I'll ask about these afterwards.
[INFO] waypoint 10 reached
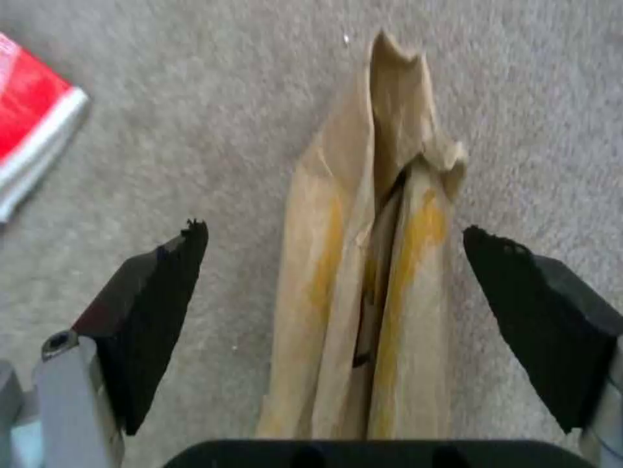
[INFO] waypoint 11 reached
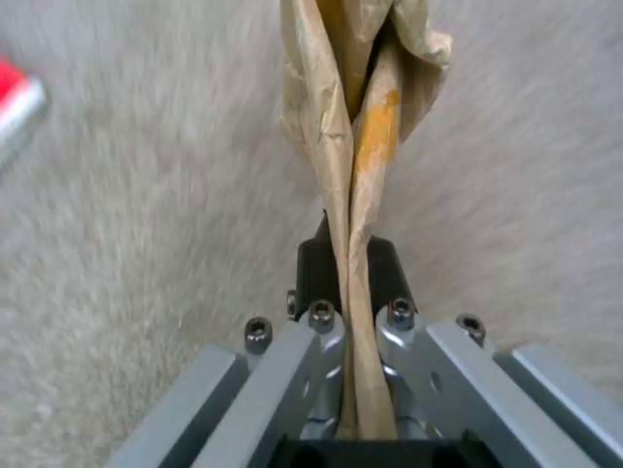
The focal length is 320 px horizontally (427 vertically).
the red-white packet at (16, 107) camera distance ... 179 millimeters
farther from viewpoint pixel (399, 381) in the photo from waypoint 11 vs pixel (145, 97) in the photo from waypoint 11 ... pixel (145, 97) in the photo from waypoint 11
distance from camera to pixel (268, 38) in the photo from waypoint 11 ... 195 millimeters
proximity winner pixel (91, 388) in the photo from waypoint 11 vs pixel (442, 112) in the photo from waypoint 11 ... pixel (91, 388) in the photo from waypoint 11
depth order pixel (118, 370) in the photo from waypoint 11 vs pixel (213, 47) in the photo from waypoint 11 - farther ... pixel (213, 47) in the photo from waypoint 11
